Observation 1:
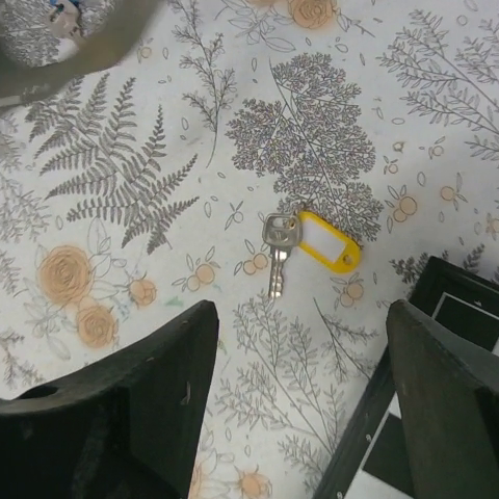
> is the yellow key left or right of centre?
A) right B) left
A) right
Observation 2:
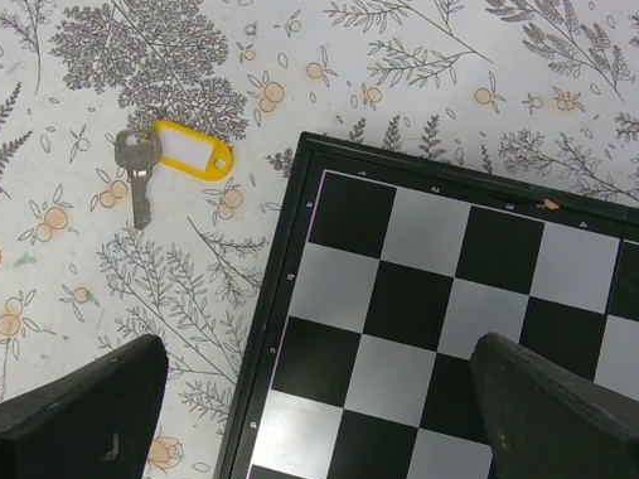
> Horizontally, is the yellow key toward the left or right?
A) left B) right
A) left
